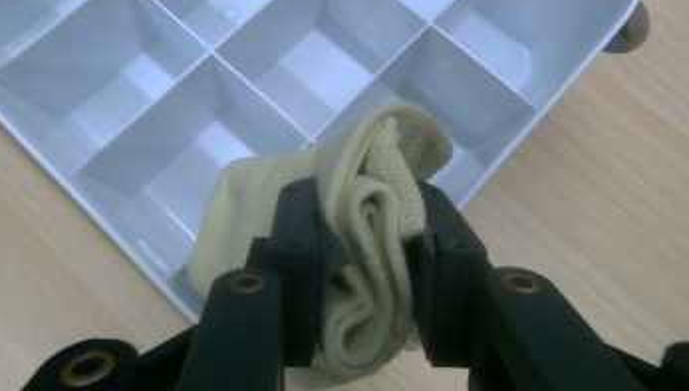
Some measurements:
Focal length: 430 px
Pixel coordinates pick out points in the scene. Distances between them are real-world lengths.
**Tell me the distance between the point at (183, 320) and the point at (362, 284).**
16.6 cm

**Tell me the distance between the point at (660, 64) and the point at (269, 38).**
23.4 cm

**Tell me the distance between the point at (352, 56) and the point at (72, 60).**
14.9 cm

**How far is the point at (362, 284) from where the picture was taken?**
8.4 cm

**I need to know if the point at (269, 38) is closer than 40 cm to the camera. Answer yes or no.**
Yes

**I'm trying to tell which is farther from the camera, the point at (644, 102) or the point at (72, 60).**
The point at (644, 102)

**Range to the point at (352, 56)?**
25.2 cm

